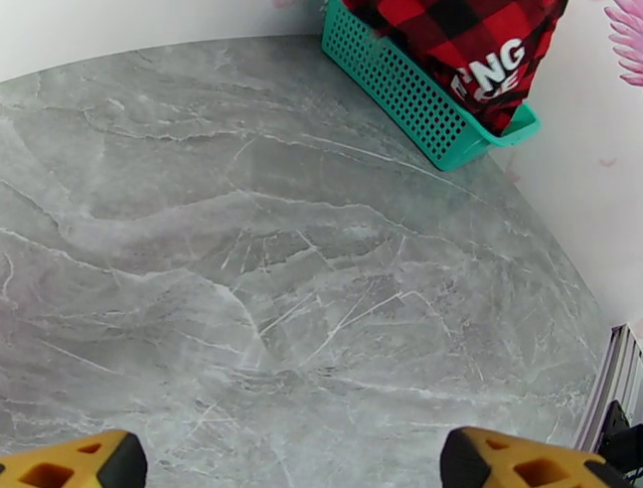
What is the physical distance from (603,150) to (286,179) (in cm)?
54.9

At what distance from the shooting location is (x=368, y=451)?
0.295 meters

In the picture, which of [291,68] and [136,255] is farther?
[291,68]

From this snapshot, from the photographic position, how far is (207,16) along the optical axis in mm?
467

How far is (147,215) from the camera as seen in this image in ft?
1.070

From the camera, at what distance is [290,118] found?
47.6 centimetres

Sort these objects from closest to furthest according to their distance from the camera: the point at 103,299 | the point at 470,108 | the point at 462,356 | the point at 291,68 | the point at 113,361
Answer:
the point at 113,361
the point at 103,299
the point at 462,356
the point at 470,108
the point at 291,68

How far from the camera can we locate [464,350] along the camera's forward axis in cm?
39.5

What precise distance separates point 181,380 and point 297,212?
195 mm

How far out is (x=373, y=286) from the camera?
388 millimetres

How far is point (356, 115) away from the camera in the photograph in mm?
538

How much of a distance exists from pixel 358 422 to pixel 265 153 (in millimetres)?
276

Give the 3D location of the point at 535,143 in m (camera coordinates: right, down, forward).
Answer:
(0.385, -0.179, 0.658)

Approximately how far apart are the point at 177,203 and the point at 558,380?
0.479 meters

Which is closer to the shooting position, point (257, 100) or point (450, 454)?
point (450, 454)

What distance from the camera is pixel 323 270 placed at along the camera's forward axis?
374mm

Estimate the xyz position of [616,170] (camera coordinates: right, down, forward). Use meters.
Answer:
(0.507, -0.125, 0.561)

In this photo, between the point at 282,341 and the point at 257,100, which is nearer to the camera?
the point at 282,341

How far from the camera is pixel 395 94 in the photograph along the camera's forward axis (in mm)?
537

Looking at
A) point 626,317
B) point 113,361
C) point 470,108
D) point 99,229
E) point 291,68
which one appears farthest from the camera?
point 626,317

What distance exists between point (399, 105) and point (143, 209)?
0.370 meters

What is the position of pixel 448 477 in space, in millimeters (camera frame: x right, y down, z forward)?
(32, 57, 87)

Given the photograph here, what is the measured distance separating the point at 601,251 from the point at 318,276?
0.573 m
